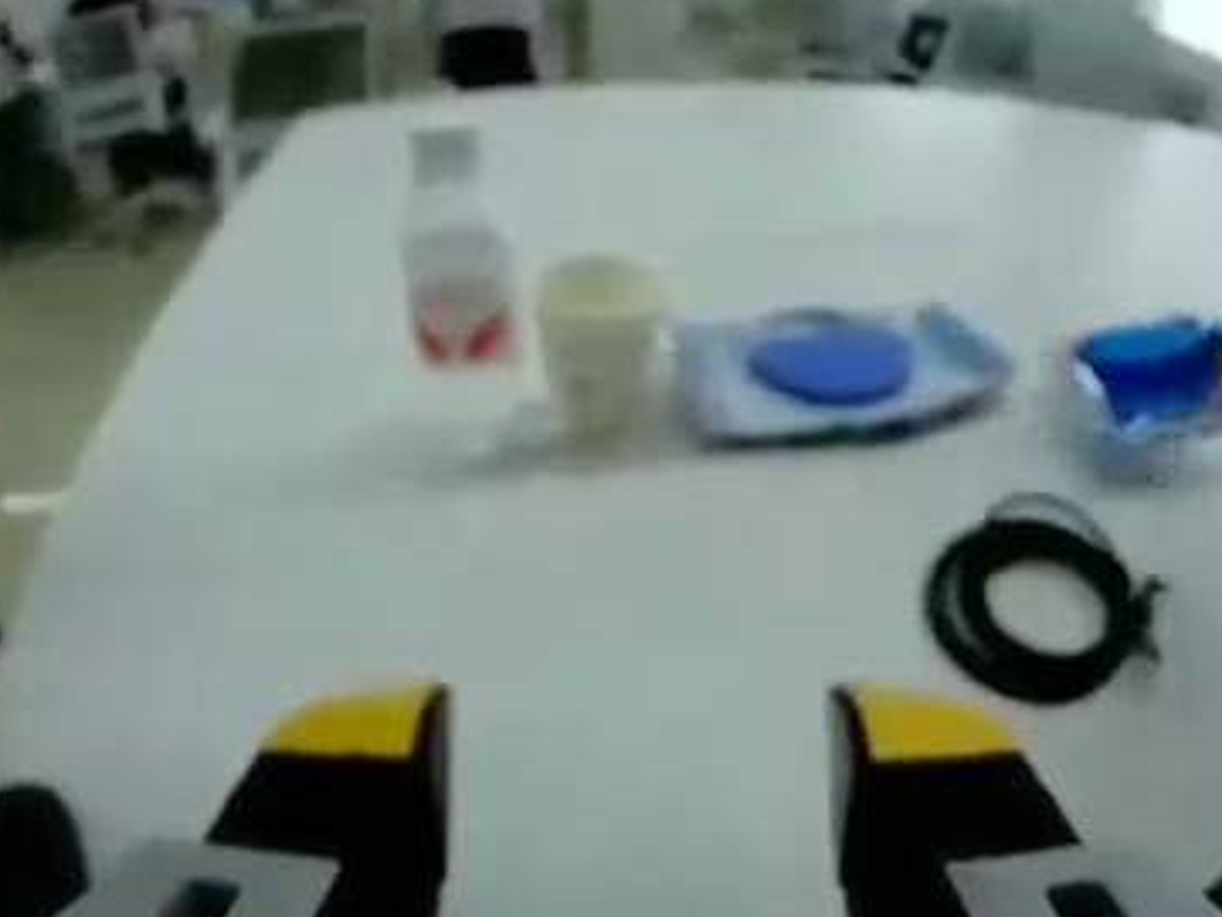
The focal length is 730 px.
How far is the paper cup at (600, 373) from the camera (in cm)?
39.5
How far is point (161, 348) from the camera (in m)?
0.460
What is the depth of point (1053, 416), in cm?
41.1
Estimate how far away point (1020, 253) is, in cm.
61.3
